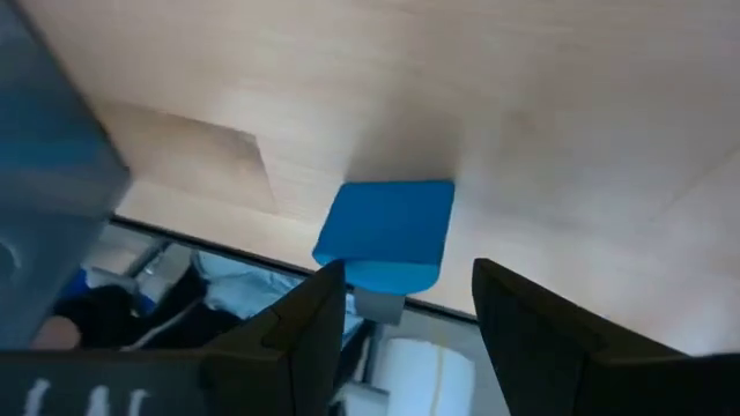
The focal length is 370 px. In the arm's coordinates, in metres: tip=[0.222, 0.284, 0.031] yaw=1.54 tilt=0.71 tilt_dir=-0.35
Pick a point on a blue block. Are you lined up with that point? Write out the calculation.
Blue block: at (387, 232)
Going straight down, the gripper lands at: (407, 272)
Offset right in the picture ≈ -0.007 m
Offset up in the picture ≈ 0.009 m
Picture right, in the arm's axes = (cos(yaw), sin(yaw)) = (cos(1.54), sin(1.54)) = (0.031, 1.000)
Picture up, in the arm's axes = (-sin(yaw), cos(yaw)) = (-1.000, 0.031)
Move = offset right · picture right + offset up · picture up = -0.007 · (0.031, 1.000) + 0.009 · (-1.000, 0.031) = (-0.009, -0.007) m
Target = tip + move = (0.222, 0.284) + (-0.009, -0.007) = (0.213, 0.277) m
Distance to move = √((-0.009)² + (-0.007)²) = 0.011 m
Lined up (within 0.02 m)? 0.011 < 0.02, so yes
